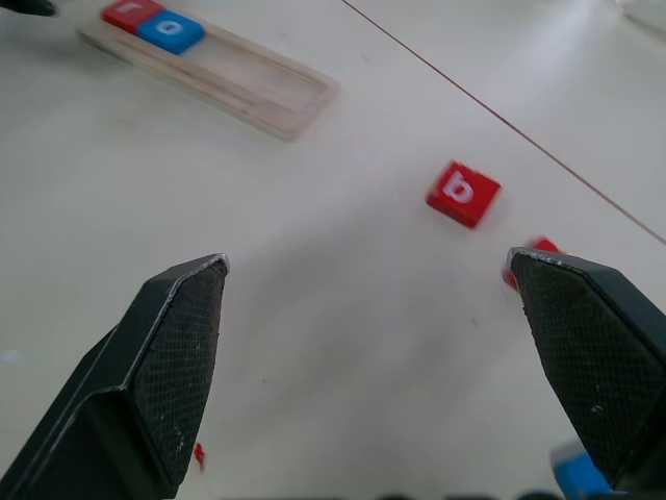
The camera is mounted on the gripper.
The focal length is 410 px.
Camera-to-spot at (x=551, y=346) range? About 85 millimeters
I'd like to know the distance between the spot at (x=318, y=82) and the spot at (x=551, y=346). About 249 millimeters
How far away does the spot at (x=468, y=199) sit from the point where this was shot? About 228 millimeters
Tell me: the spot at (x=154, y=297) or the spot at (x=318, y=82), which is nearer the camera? The spot at (x=154, y=297)
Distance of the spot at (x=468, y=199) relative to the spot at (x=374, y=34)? About 180 millimeters
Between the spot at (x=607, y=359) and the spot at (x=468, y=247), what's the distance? About 158 millimeters
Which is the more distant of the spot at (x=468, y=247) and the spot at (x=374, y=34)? The spot at (x=374, y=34)
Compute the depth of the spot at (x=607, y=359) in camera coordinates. About 68 millimeters
